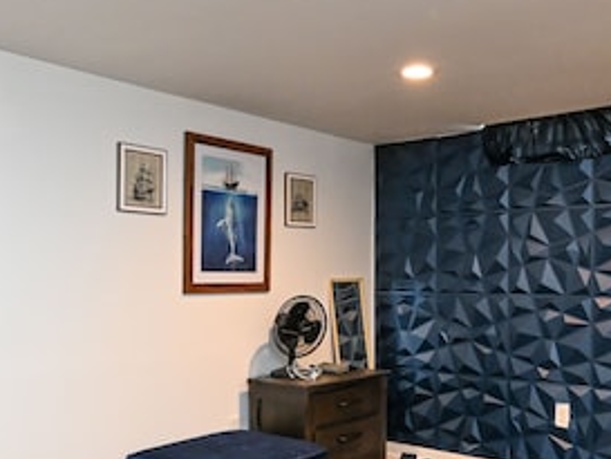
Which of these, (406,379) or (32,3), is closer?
(32,3)

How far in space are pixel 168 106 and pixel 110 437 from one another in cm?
177

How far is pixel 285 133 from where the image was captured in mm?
4611

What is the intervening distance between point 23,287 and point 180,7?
147cm

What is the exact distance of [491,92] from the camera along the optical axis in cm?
374

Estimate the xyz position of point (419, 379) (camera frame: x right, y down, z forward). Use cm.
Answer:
(84, 111, 494)

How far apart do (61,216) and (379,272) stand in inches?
101

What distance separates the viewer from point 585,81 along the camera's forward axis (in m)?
3.47

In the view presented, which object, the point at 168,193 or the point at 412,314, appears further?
the point at 412,314

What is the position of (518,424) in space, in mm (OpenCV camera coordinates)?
(1412, 1294, 4383)

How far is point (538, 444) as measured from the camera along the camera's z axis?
4275 mm

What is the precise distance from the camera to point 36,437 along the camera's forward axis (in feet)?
10.6

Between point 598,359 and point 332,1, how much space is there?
2.79m

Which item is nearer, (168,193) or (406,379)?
(168,193)

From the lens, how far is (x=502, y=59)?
3.12 meters

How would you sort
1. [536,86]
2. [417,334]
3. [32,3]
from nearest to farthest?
[32,3], [536,86], [417,334]

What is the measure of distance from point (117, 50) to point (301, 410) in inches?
83.0

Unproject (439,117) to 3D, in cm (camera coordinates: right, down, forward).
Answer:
(86, -70, 437)

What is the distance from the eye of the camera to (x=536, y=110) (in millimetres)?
4159

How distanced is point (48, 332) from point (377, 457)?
2.15 m

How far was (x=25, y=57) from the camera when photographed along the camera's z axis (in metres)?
3.29

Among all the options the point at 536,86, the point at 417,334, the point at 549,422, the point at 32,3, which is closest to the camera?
the point at 32,3

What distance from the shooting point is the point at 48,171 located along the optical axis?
3354 millimetres
